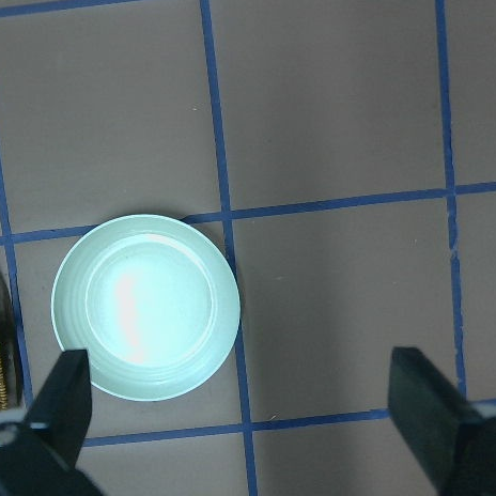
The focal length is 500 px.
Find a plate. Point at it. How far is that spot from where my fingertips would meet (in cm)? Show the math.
Where the fingertips would meet: pixel (239, 359), depth ≈ 15.9 cm
Plate: pixel (145, 295), depth ≈ 53.4 cm
Ahead = object depth − fingertip depth = 53.4 − 15.9 = 37.5 cm
Right of the fingertips ≈ -7.2 cm
Down from the fingertips ≈ 2.3 cm
Straight-line distance = √(ahead² + right² + down²) = √(37.5² + (-7.2)² + 2.3²) = 38.3 cm
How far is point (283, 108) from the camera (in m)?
0.52
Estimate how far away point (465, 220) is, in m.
0.53
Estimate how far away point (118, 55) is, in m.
0.52
